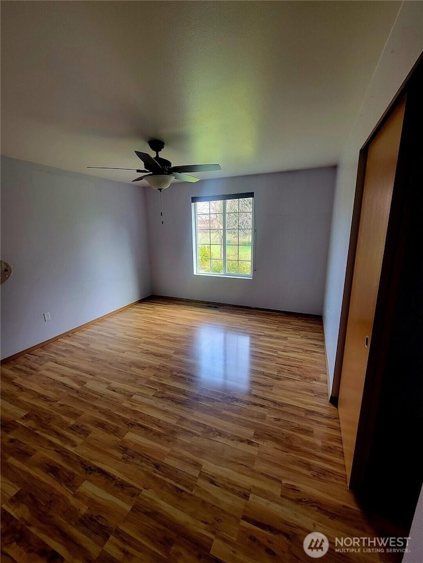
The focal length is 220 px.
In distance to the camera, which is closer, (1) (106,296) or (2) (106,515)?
(2) (106,515)

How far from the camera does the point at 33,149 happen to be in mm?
2344

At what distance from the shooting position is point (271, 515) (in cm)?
119

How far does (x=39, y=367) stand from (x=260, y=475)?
8.34ft

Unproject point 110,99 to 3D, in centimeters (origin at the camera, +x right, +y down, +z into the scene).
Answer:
(-68, -123, 149)

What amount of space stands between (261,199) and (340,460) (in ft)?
11.2

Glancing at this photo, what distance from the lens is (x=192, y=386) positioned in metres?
2.18

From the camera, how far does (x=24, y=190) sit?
2.68m

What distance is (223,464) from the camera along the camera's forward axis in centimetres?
146

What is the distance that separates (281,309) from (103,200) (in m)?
3.60

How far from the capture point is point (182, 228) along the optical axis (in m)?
4.44

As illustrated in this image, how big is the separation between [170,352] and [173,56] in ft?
8.70

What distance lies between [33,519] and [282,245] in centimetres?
384

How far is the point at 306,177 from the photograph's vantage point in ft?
11.1

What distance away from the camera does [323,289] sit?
3613mm

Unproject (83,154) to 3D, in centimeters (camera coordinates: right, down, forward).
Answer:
(-147, -147, 254)

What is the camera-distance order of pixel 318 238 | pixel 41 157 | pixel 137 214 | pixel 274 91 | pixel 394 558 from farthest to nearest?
pixel 137 214 > pixel 318 238 > pixel 41 157 > pixel 274 91 > pixel 394 558

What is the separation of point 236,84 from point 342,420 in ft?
7.90

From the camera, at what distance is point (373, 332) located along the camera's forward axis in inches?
42.7

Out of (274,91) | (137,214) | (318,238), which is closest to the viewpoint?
(274,91)

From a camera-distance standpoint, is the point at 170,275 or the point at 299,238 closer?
the point at 299,238

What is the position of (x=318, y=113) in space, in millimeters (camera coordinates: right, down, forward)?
(834, -1303, 1717)

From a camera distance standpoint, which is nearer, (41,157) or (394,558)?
(394,558)
